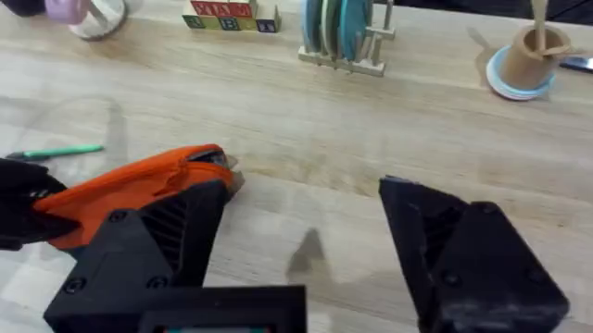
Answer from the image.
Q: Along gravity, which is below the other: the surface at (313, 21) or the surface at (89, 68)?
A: the surface at (89, 68)
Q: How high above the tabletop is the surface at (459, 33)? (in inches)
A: ~0.0 in
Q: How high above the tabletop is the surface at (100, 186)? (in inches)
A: ~3.6 in
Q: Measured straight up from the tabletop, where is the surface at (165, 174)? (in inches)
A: ~3.3 in
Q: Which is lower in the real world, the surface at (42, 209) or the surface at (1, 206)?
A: the surface at (42, 209)
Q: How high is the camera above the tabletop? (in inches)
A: ~16.8 in
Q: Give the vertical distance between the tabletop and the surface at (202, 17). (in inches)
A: ~1.0 in
